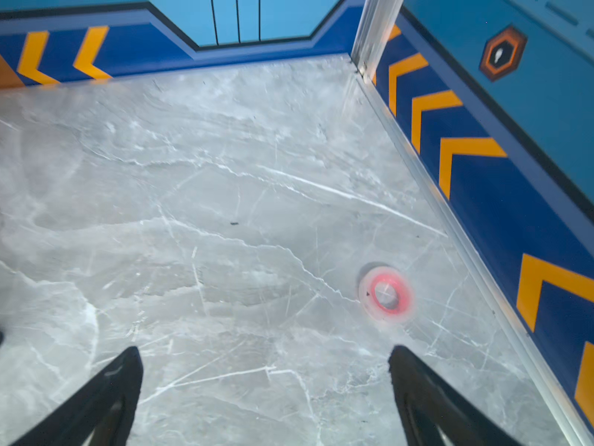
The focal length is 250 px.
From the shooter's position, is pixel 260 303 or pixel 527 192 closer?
pixel 260 303

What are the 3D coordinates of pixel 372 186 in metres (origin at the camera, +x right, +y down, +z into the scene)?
(0.090, -0.042, 0.319)

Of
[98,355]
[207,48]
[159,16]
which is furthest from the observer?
[207,48]

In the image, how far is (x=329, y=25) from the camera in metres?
0.44

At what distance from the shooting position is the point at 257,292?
243mm

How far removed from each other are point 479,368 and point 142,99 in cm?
49.6

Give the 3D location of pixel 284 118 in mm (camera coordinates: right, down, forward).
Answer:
(-20, -141, 356)

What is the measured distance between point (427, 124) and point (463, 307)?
24.6 cm

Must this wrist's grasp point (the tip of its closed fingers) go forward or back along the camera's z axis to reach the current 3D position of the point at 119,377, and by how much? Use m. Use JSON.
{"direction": "back", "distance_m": 0.020}

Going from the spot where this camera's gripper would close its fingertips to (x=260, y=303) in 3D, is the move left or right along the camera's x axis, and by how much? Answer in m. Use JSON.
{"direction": "left", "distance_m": 0.023}

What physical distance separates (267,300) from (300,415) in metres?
0.09

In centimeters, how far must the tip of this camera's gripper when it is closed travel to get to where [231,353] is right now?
14.3

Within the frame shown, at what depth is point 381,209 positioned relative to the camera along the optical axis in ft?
1.00

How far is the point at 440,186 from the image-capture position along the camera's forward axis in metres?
0.39

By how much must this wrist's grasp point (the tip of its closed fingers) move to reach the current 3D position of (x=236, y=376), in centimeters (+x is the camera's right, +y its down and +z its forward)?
(-3.9, 7.3, 11.5)

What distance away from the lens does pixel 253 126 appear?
342 mm

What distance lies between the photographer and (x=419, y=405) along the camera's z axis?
0.09m

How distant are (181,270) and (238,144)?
6.67 inches

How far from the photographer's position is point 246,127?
13.36 inches

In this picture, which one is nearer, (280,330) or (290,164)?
(280,330)

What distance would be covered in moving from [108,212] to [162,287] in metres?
0.11

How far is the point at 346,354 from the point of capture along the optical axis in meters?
0.23

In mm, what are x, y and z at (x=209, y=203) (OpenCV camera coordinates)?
(-103, -21, 279)

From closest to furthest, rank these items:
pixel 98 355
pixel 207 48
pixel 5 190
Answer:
pixel 98 355, pixel 5 190, pixel 207 48

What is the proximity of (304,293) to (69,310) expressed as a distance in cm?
22.1

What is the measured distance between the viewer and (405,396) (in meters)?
0.09

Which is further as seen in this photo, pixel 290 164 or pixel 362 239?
pixel 290 164
